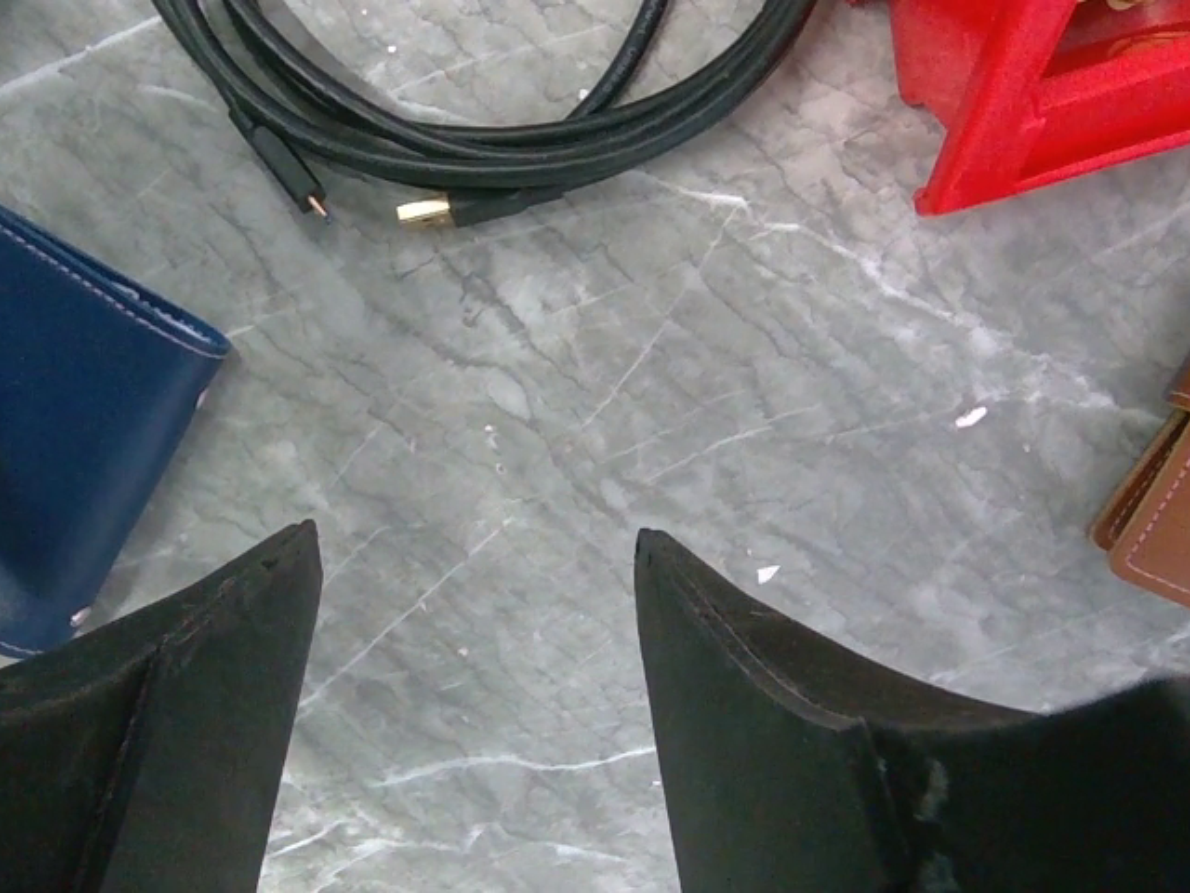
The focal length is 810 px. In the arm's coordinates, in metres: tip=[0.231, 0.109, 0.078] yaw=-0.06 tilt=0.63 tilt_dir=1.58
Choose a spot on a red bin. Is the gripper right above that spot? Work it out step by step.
Red bin: pixel (1066, 84)
Going straight down, the gripper lands at: (498, 449)
Error right in the picture ~ 0.109 m
Error up in the picture ~ 0.083 m
Picture right, in the arm's axes = (cos(yaw), sin(yaw)) = (cos(-0.06), sin(-0.06)) = (0.998, -0.060)
Picture up, in the arm's axes = (-sin(yaw), cos(yaw)) = (0.060, 0.998)
Move = error right * picture right + error up * picture up = 0.109 * (0.998, -0.060) + 0.083 * (0.060, 0.998) = (0.114, 0.076) m
Goal = tip + move = (0.231, 0.109) + (0.114, 0.076) = (0.345, 0.185) m
Length of the move = sqrt(0.114**2 + 0.076**2) = 0.137 m
Lined up (within 0.02 m)? 0.137 >= 0.02, so no
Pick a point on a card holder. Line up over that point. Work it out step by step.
Card holder: pixel (15, 333)
Going straight down, the gripper lands at: (498, 449)
Error right in the picture ~ -0.115 m
Error up in the picture ~ 0.034 m
Picture right, in the arm's axes = (cos(yaw), sin(yaw)) = (cos(-0.06), sin(-0.06)) = (0.998, -0.060)
Picture up, in the arm's axes = (-sin(yaw), cos(yaw)) = (0.060, 0.998)
Move = error right * picture right + error up * picture up = -0.115 * (0.998, -0.060) + 0.034 * (0.060, 0.998) = (-0.113, 0.041) m
Goal = tip + move = (0.231, 0.109) + (-0.113, 0.041) = (0.118, 0.150) m
Length of the move = sqrt((-0.113)**2 + 0.041**2) = 0.120 m
Already lined up (within 0.02 m)? 0.120 >= 0.02, so no
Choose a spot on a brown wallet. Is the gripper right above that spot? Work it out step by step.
Brown wallet: pixel (1187, 525)
Going straight down, the gripper lands at: (498, 449)
Error right in the picture ~ 0.171 m
Error up in the picture ~ -0.013 m
Picture right, in the arm's axes = (cos(yaw), sin(yaw)) = (cos(-0.06), sin(-0.06)) = (0.998, -0.060)
Picture up, in the arm's axes = (-sin(yaw), cos(yaw)) = (0.060, 0.998)
Move = error right * picture right + error up * picture up = 0.171 * (0.998, -0.060) + (-0.013) * (0.060, 0.998) = (0.170, -0.023) m
Goal = tip + move = (0.231, 0.109) + (0.170, -0.023) = (0.401, 0.086) m
Length of the move = sqrt(0.170**2 + (-0.023)**2) = 0.172 m
Lined up (within 0.02 m)? 0.172 >= 0.02, so no
